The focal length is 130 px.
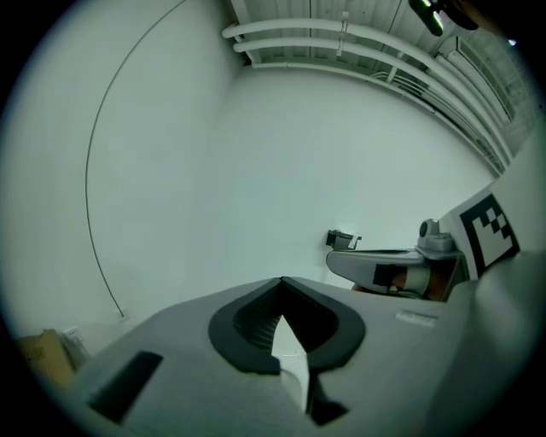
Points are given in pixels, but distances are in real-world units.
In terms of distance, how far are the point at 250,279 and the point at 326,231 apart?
591 millimetres

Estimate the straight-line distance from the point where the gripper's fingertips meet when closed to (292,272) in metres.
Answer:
0.742

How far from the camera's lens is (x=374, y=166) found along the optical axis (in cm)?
70.3

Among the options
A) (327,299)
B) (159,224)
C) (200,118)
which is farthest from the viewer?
(200,118)

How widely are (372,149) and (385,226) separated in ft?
1.742

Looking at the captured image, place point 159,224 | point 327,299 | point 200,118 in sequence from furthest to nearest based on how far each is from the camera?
point 200,118 > point 159,224 > point 327,299

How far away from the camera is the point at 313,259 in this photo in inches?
30.00

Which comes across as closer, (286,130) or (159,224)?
(159,224)

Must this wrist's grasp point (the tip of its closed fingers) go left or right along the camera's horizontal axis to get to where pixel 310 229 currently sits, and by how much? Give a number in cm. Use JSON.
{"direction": "right", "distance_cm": 20.6}

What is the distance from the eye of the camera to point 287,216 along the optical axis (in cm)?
78.8

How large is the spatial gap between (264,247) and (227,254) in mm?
279

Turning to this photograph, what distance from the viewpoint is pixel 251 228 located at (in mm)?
822

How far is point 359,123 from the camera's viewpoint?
716 mm

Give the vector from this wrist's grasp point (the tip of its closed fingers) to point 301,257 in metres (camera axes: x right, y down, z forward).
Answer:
(0.157, 0.197, 0.663)

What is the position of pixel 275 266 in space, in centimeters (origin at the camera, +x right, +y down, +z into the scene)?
(0.0, 31.9, 79.6)

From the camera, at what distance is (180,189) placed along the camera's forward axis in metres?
0.759

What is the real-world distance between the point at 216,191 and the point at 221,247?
0.403 metres

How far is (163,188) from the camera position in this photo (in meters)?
0.626

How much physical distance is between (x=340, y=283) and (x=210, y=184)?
1.113 metres

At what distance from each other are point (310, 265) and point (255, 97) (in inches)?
53.53

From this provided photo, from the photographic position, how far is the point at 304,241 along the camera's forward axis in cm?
77.1

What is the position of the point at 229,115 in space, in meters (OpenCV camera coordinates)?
(-0.379, -0.838, 0.865)

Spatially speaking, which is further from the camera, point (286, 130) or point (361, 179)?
point (286, 130)

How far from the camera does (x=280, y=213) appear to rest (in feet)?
2.608

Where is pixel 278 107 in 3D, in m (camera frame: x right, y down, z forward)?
(0.026, -0.832, 0.806)

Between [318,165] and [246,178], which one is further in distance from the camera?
[246,178]

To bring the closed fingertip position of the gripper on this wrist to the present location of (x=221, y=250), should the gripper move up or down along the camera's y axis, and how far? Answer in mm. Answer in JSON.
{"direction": "down", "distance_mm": 182}
